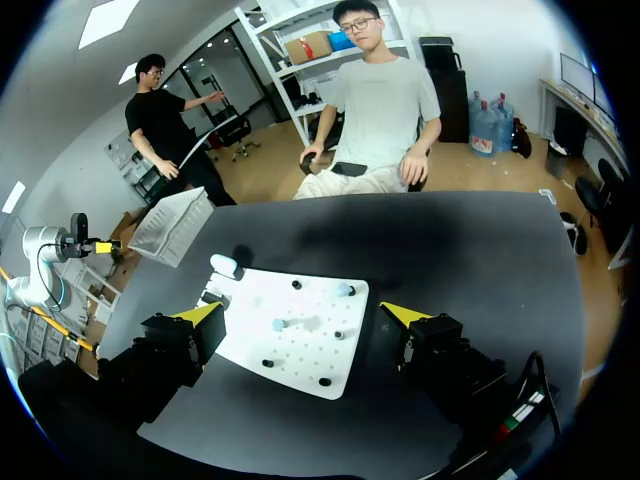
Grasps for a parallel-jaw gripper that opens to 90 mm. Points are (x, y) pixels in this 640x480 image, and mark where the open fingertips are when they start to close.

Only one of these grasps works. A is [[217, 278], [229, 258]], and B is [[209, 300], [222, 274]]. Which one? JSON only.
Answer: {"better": "A", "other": "finger_hits_object"}

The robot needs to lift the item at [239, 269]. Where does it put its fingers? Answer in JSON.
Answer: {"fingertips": [[222, 282], [237, 258]]}

